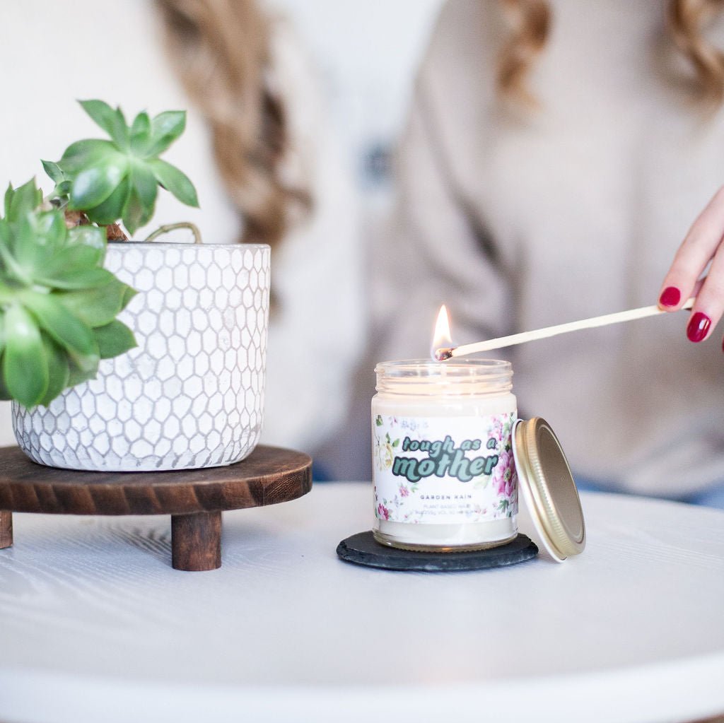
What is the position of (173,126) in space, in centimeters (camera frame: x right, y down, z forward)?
(-11, -14, 54)

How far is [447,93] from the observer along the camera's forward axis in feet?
4.58

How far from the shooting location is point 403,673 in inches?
14.8

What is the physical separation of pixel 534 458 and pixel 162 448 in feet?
0.74

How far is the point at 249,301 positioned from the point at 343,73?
1.11 meters

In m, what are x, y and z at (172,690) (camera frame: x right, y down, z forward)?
(-0.08, 0.13, 0.36)

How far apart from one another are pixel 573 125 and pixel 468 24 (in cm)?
25

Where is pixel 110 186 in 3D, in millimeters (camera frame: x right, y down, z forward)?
(-147, -102, 521)

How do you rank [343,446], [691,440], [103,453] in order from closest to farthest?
[103,453] → [691,440] → [343,446]

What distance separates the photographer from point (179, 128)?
0.54 metres

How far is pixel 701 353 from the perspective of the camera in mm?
1151

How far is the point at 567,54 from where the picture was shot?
129cm

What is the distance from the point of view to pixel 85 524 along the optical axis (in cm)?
72

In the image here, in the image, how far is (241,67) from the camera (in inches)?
55.8

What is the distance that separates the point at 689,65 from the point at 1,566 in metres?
1.06

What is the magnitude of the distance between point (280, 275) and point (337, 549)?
3.05 ft

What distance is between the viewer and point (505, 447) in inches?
22.0

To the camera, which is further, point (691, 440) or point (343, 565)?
point (691, 440)

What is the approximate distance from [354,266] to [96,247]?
108 centimetres

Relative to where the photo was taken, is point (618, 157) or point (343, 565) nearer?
point (343, 565)

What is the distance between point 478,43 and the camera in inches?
54.6

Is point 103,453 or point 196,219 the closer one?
point 103,453

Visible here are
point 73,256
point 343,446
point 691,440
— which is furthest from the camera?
point 343,446
